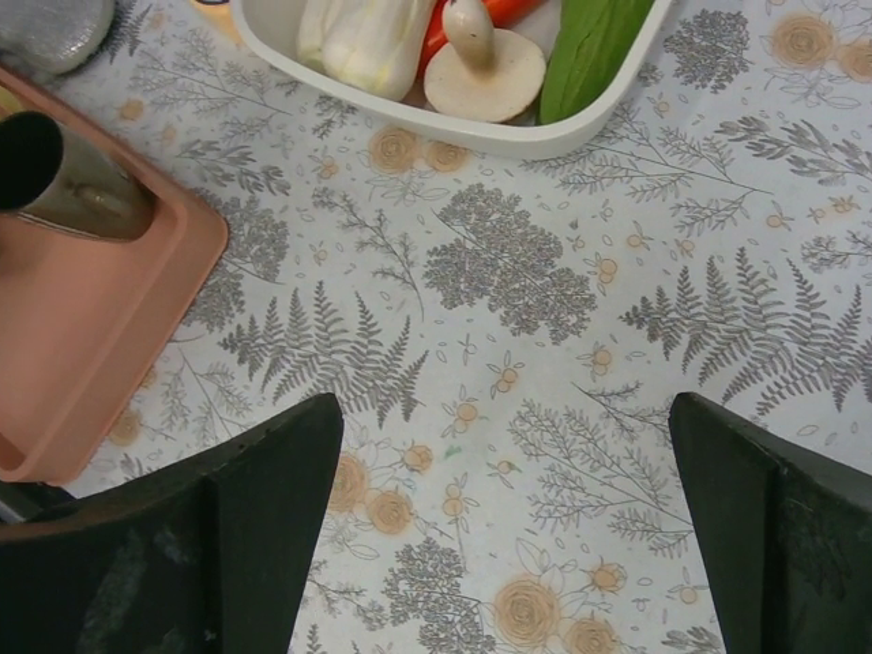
Q1. If the gripper moved sideways into the mug seen at <42, 177>, which side of the gripper, left or right, would lead into the contact, as the camera sees it?
A1. left

Q2. Judging by the camera image, is 'the gripper is not to the left of the mug seen at <42, 177>' false or true?
A2. true

Q3. Is the left half of the image free of the part of the tray seen at <42, 350>?
A3. no

